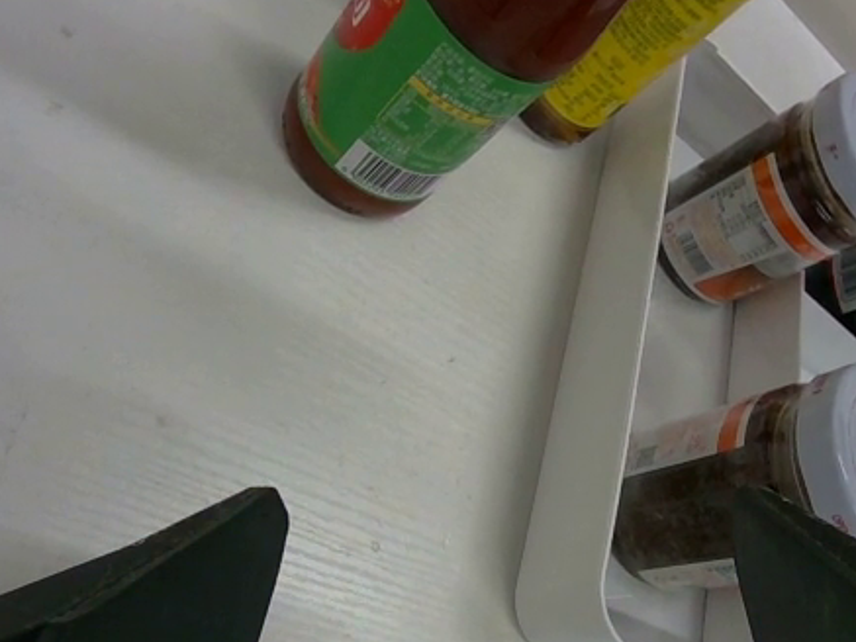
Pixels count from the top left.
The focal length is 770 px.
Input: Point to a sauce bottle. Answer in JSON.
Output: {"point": [406, 77]}
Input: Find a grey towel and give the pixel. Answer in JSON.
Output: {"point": null}
